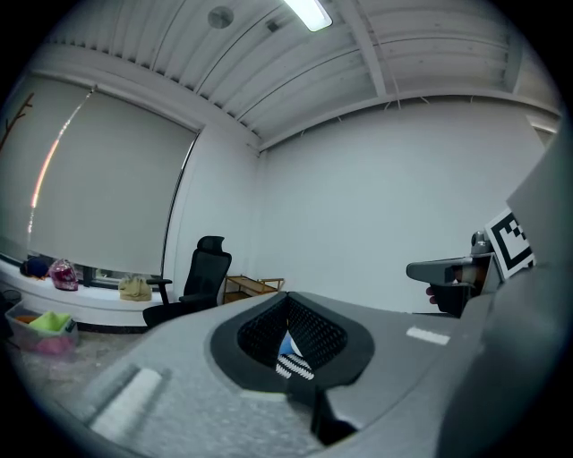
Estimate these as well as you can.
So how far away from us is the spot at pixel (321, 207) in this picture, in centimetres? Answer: approximately 139.5 cm
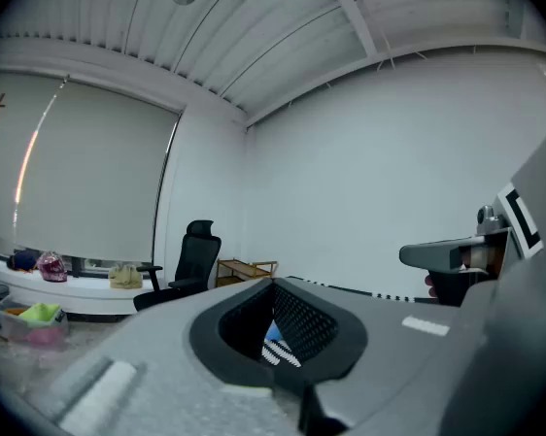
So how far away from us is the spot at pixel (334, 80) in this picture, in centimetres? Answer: approximately 129.6 cm
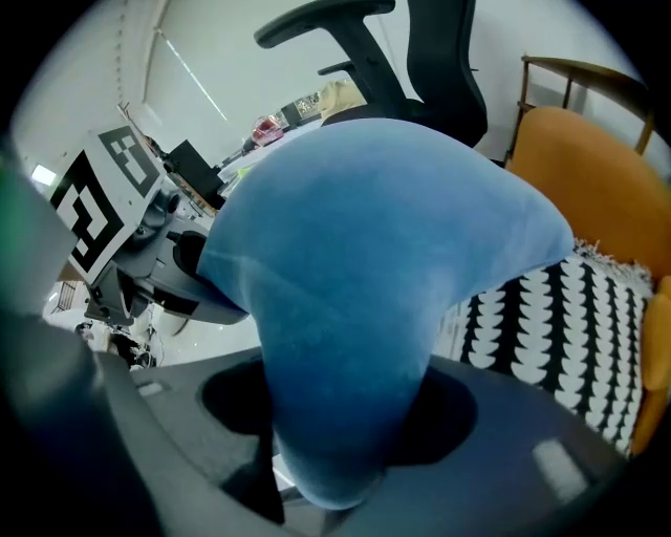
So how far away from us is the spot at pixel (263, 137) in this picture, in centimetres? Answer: approximately 117.6 cm
